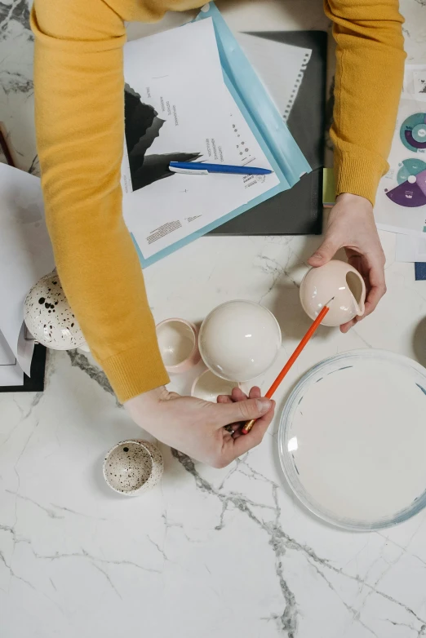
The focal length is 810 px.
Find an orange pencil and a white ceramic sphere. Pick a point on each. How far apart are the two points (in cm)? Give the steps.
Orange pencil: pixel (290, 362), depth ≈ 96.9 cm
White ceramic sphere: pixel (239, 340), depth ≈ 93.8 cm
Offset in the image plane ≈ 6.9 cm
Depth offset = 96.9 − 93.8 = 3.1 cm
Distance = √(offset in the image plane² + depth offset²) = √(6.9² + 3.1²) = 7.6 cm
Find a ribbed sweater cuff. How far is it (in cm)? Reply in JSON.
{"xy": [135, 371], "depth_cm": 93.7}
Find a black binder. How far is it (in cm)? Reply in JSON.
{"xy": [311, 143], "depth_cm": 106.3}
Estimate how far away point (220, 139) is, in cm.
106.9
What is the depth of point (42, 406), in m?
1.063
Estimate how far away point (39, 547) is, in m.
1.039
